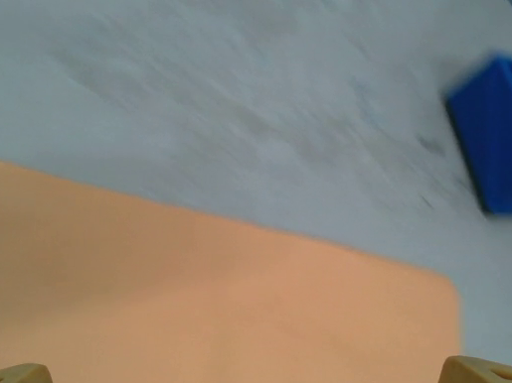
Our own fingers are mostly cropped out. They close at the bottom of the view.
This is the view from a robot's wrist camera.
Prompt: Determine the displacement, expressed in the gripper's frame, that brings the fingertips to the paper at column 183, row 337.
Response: left: 37 mm / down: 94 mm / forward: 122 mm

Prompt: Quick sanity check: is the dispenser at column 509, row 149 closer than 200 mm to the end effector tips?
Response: nope

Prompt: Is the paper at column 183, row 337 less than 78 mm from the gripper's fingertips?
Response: nope

